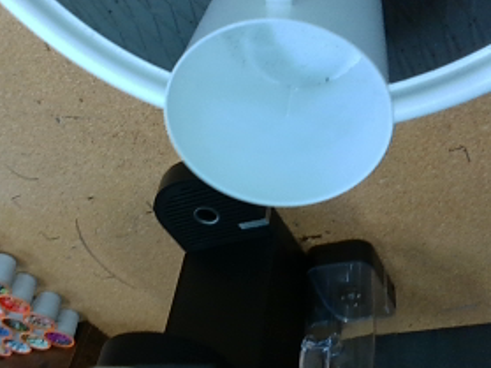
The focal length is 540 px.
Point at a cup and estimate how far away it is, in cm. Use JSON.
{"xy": [278, 108], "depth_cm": 23.0}
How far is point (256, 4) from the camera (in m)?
0.156
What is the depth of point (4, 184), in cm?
65.5
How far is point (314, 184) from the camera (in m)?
0.196
